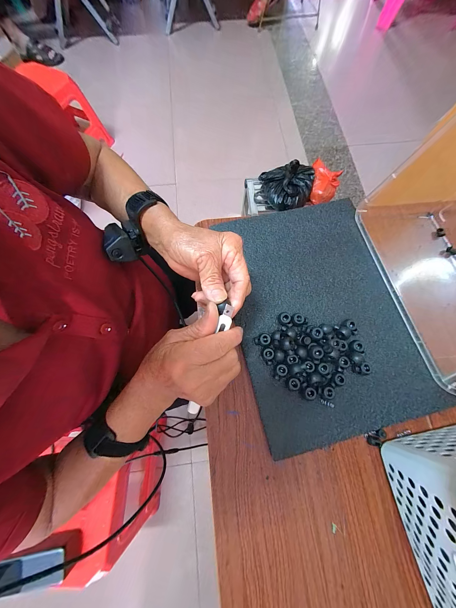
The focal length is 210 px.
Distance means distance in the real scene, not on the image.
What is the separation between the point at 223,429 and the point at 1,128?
0.360m

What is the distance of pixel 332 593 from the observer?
0.710ft

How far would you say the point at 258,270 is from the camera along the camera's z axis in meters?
0.315

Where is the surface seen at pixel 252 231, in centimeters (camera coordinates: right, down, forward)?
(4.0, -11.7, 33.6)

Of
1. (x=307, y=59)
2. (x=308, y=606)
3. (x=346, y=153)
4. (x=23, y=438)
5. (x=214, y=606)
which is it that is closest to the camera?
(x=23, y=438)

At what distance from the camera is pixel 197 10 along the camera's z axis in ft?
4.278

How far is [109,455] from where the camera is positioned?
23.1 cm

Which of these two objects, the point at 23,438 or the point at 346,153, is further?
the point at 346,153

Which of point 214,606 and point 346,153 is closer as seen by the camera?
point 214,606

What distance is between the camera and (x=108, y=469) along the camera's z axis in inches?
9.32

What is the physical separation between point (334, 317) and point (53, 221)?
0.346 m

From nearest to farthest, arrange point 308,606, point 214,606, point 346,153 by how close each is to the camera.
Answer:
point 308,606, point 214,606, point 346,153

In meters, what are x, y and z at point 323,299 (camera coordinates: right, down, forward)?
(0.141, -0.006, 0.307)

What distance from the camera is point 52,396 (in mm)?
190

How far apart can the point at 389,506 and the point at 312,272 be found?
0.985 feet

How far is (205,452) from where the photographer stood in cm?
71.3

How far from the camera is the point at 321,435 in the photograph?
0.830 ft

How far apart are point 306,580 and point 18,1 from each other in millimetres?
2686

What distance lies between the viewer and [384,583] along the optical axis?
22.0 centimetres

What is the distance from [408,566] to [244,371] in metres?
0.264

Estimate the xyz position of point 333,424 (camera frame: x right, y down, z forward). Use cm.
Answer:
(13.1, 15.0, 25.8)

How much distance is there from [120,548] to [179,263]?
0.662 m

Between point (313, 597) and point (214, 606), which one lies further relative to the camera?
point (214, 606)
